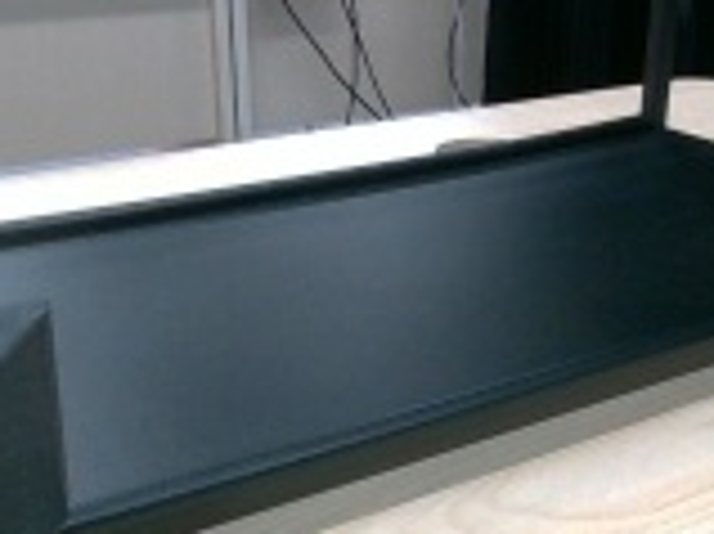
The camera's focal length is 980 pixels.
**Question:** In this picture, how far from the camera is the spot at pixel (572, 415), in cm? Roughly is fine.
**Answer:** Roughly 31 centimetres.

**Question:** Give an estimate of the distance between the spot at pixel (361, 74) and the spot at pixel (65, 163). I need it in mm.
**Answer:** I'd say 541 millimetres.

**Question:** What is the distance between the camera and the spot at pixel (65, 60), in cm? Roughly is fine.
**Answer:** Its depth is about 146 centimetres.

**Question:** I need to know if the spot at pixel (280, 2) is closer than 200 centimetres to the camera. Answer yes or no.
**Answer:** yes

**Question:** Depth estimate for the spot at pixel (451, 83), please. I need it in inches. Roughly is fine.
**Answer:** 72 inches.

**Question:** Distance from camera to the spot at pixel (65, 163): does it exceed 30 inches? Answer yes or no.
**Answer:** yes

